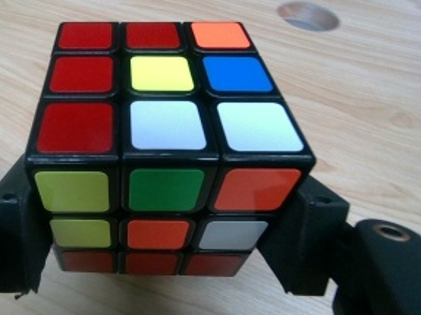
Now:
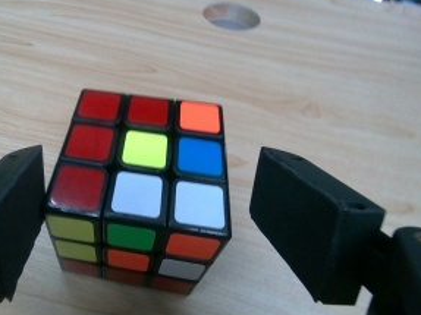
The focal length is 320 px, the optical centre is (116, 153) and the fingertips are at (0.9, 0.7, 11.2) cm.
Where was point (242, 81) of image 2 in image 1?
[324, 84]
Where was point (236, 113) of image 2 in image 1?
[320, 116]
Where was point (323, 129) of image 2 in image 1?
[417, 141]
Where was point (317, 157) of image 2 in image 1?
[413, 169]
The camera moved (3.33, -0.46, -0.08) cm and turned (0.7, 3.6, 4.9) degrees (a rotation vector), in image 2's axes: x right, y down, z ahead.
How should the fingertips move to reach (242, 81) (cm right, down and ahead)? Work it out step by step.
In image 1: (324, 84)
Lens distortion: small
Corrected for the turn = (324, 84) rotated by (-0.7, -3.6, -4.9) degrees = (290, 75)
Parallax in x = 290 − 242 = 48 px
Pixels from centre = 290 − 116 = 174 px
Depth = (focal length × move right − pixels from centre × move ahead) ÷ parallax = (320 × 3.33 − 174 × (-0.08)) ÷ 48 = (1065.6 − (-13.92)) ÷ 48 = 1079.52 ÷ 48 = 22.5 cm
Right of the camera = (x − centre x) × depth ÷ focal length = (242 − 116) × 22.5 ÷ 320 = 8.9 cm
Down from the camera = (y − centre y) × depth ÷ focal length = (81 − 153) × 22.5 ÷ 320 = -5.1 cm
From the fingertips = (right, down, depth) − fingertips = (8.9, -5.1, 22.5) − (0.9, 0.7, 11.2) = (8.0, -5.8, 11.3) cm
Between the fingers? no
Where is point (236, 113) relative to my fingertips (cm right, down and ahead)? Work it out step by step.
In image 1: (320, 116)
Lens distortion: small
Corrected for the turn = (320, 116) rotated by (-0.7, -3.6, -4.9) degrees = (289, 105)
Parallax in x = 289 − 236 = 53 px
Pixels from centre = 289 − 116 = 173 px
Depth = (focal length × move right − pixels from centre × move ahead) ÷ parallax = (320 × 3.33 − 173 × (-0.08)) ÷ 53 = (1065.6 − (-13.84)) ÷ 53 = 1079.44 ÷ 53 = 20.4 cm
Right of the camera = (x − centre x) × depth ÷ focal length = (236 − 116) × 20.4 ÷ 320 = 7.7 cm
Down from the camera = (y − centre y) × depth ÷ focal length = (113 − 153) × 20.4 ÷ 320 = -2.5 cm
From the fingertips = (right, down, depth) − fingertips = (7.7, -2.5, 20.4) − (0.9, 0.7, 11.2) = (6.8, -3.2, 9.2) cm
Between the fingers? no
